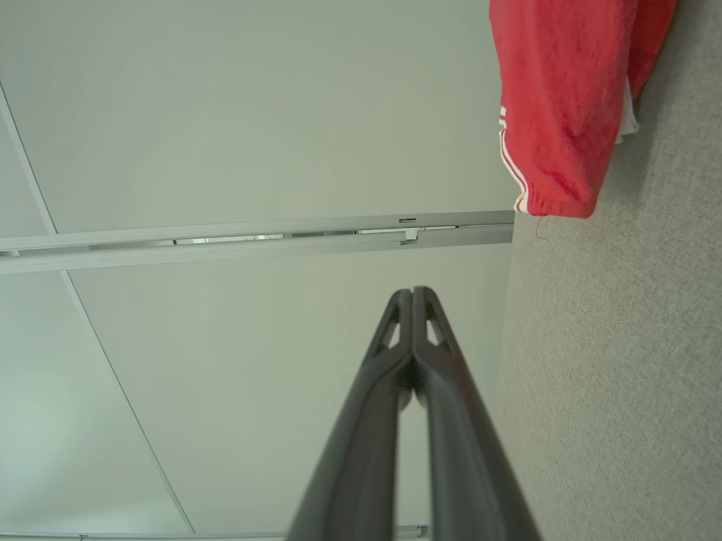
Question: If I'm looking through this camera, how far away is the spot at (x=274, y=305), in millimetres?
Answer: 542 millimetres

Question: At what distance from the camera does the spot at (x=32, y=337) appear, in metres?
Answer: 0.61 metres

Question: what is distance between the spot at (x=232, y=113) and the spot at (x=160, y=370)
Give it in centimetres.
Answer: 43 centimetres

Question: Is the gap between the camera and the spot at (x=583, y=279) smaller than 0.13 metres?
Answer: no

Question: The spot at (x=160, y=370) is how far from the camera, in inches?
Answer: 25 inches

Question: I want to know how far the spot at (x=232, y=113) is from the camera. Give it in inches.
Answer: 17 inches

